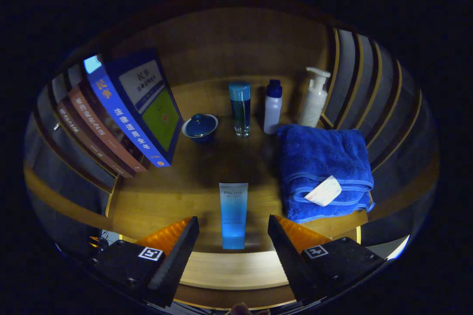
distant one of the folded blue towel, the wooden countertop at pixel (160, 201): The wooden countertop
camera-to-blue cap distance: 8 inches
direct distance the blue-and-white tube at pixel (233, 216)–the wooden countertop: 6 inches
sensor-to-white pump bottle distance: 8 inches
camera depth of the blue lidded bowl: 11 inches
the blue-and-white tube depth value: 9 inches
